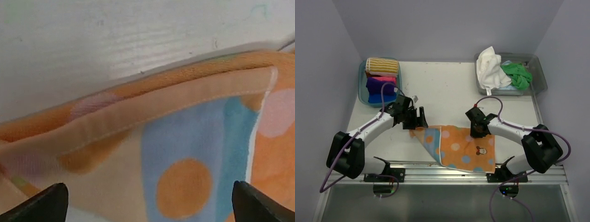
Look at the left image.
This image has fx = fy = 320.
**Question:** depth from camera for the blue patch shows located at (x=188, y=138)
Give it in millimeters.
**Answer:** Around 216 millimeters.

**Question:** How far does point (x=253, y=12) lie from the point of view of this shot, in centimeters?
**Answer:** That's 20.1 centimeters.

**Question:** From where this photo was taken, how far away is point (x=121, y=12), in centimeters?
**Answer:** Looks like 16.8 centimeters.

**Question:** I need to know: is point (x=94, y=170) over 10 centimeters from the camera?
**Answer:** Yes

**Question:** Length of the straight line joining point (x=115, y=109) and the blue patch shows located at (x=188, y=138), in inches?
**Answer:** Looks like 2.4 inches.

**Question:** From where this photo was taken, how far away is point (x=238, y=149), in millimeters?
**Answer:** Around 232 millimeters.

